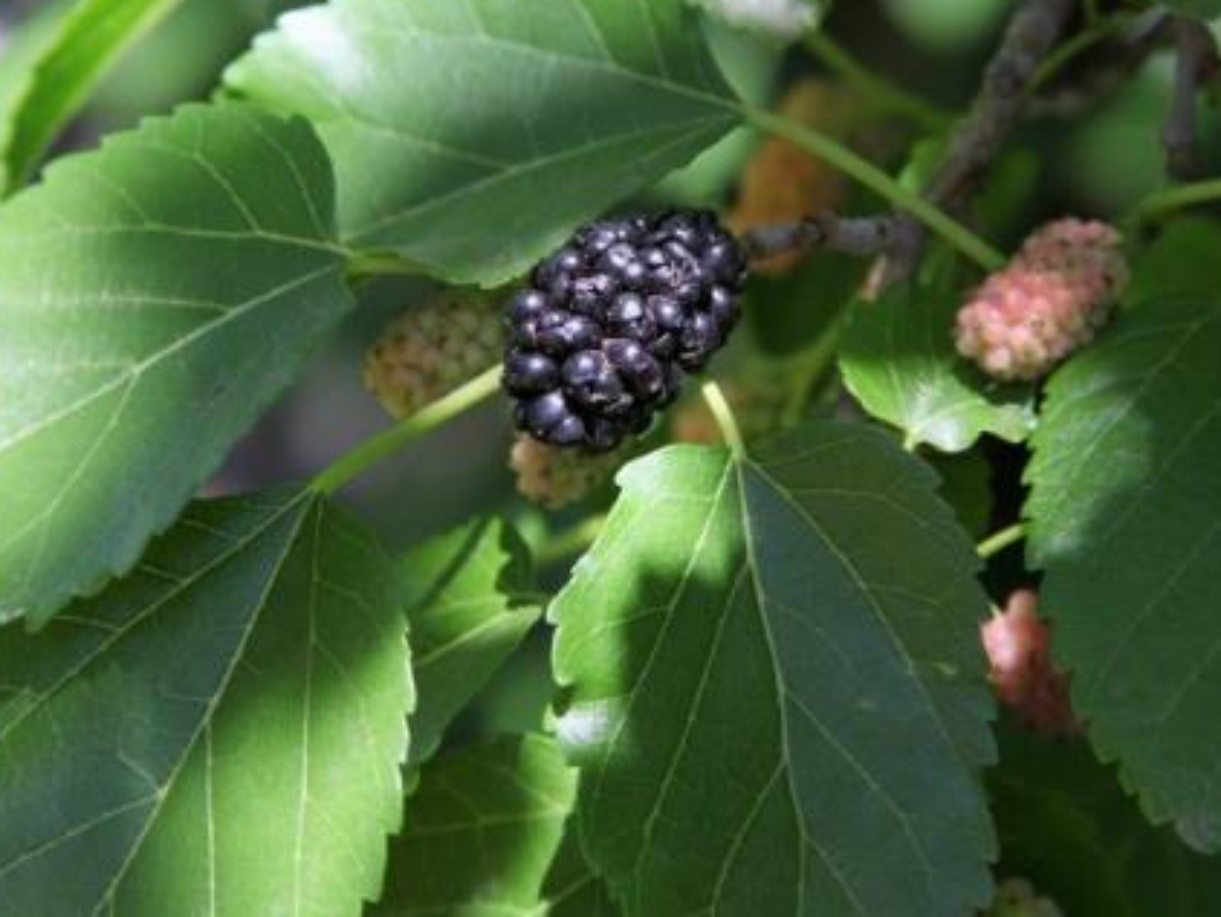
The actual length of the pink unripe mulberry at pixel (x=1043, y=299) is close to 1.7 cm.
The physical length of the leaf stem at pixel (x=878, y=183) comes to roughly 2.7 cm.
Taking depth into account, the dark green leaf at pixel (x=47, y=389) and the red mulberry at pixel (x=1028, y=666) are 9.2 cm apart.
